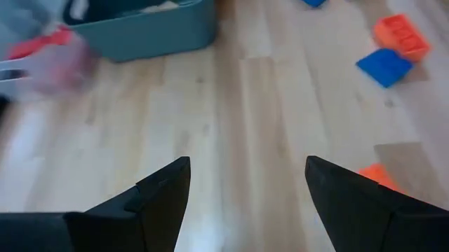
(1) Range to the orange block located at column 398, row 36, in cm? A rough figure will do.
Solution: 27 cm
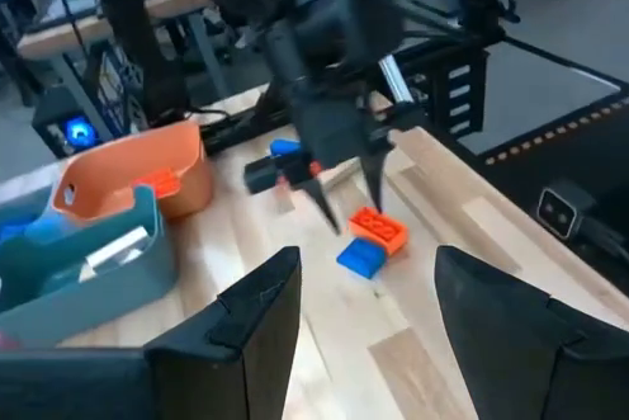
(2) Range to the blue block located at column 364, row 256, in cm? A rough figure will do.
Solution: 45 cm
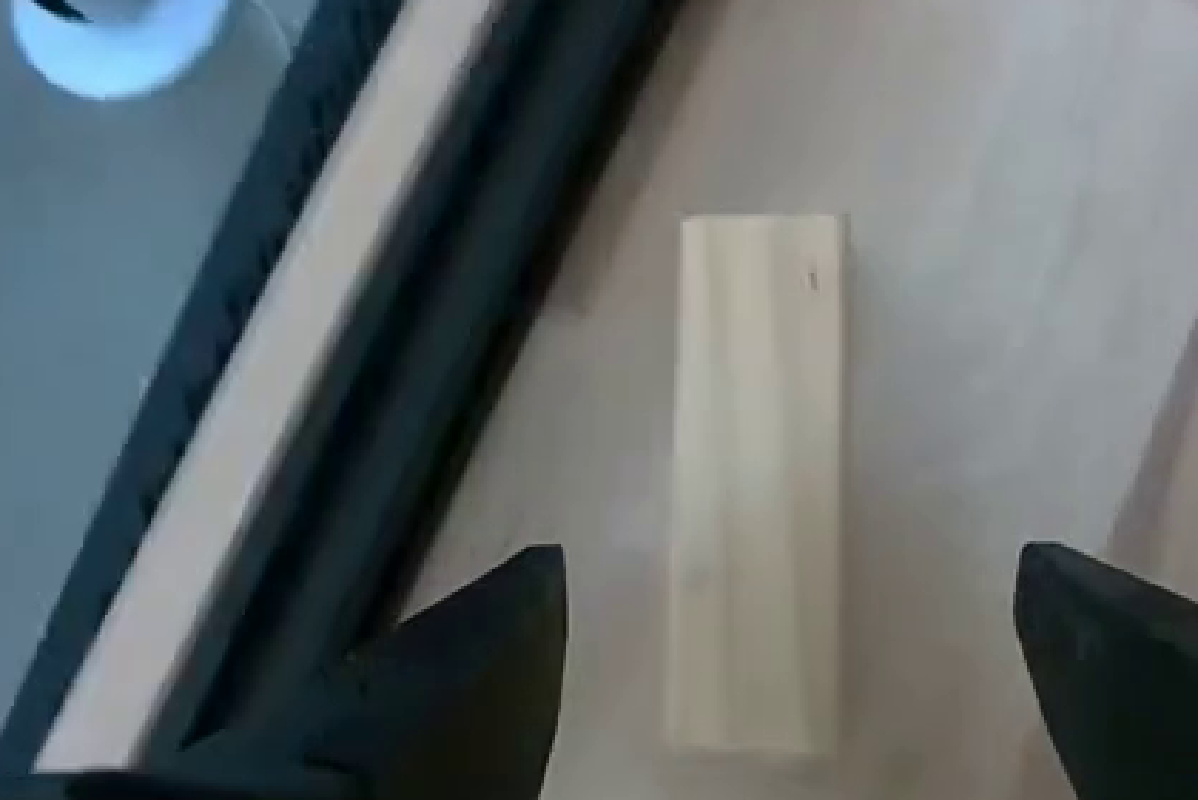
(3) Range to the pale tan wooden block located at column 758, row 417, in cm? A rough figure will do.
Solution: 12 cm
